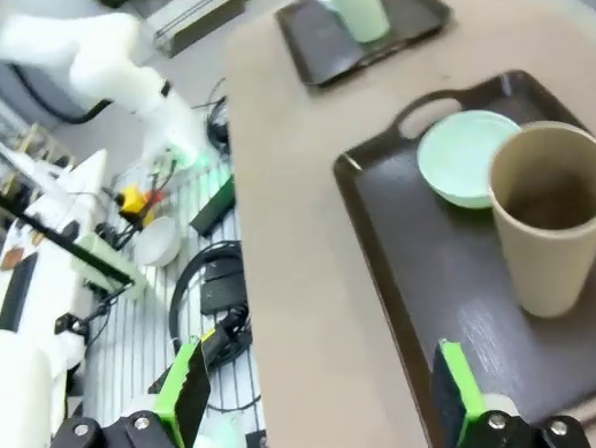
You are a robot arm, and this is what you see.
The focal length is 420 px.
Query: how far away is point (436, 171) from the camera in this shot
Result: 409 mm
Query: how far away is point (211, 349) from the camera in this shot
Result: 623 mm
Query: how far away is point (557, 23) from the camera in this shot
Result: 493 mm
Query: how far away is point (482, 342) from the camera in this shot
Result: 338 mm
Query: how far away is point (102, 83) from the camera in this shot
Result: 751 mm
